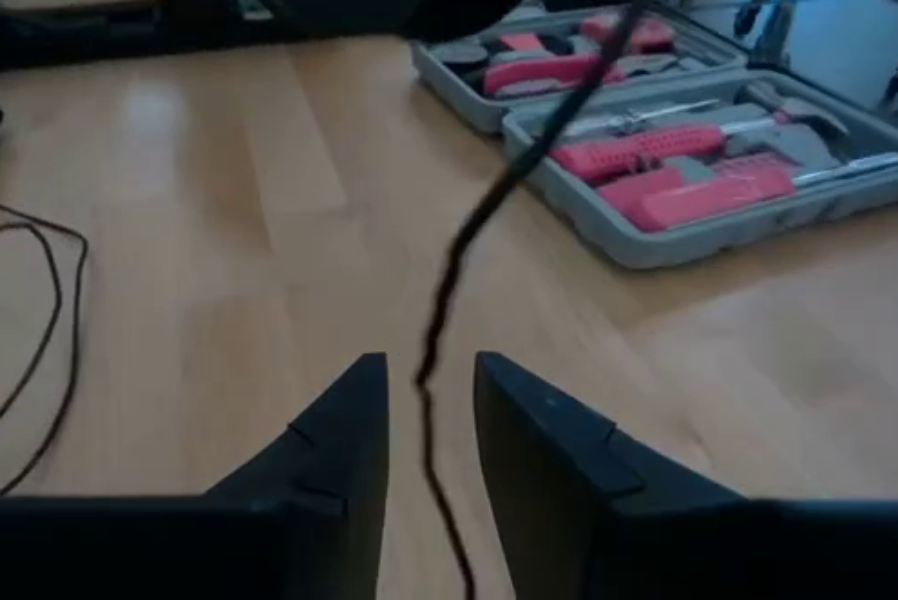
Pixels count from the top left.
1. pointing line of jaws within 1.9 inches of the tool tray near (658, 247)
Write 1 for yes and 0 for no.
0
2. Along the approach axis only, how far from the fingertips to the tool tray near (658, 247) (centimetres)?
14.0 centimetres.
